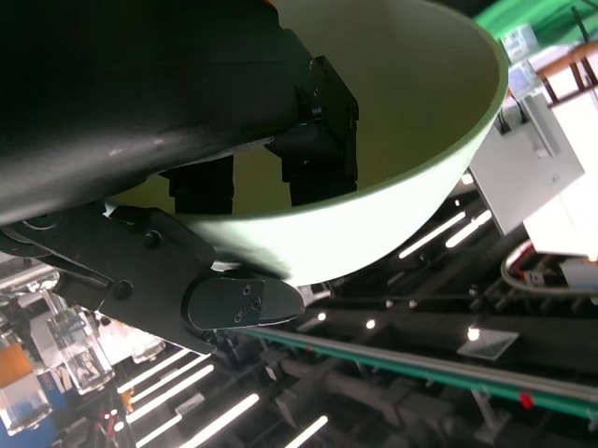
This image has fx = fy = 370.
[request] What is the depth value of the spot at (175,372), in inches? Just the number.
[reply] 210.7
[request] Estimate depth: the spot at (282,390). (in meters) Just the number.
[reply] 5.391
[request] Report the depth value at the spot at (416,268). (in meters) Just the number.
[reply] 6.190
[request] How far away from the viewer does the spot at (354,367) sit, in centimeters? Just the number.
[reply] 487.8
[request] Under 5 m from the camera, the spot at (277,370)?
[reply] no
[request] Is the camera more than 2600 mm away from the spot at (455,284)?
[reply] yes
